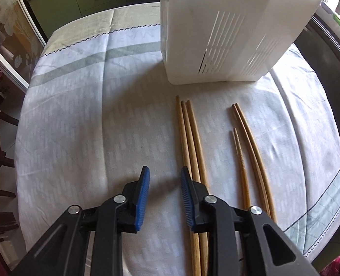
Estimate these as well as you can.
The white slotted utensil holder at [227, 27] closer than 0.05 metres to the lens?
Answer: Nope
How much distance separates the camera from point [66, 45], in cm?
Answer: About 17.9 centimetres
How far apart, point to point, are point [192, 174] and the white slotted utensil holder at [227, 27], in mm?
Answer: About 128 millimetres
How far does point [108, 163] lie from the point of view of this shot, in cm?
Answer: About 13.2 centimetres
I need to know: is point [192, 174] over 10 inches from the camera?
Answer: Nope
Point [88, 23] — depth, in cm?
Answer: About 19.9 centimetres
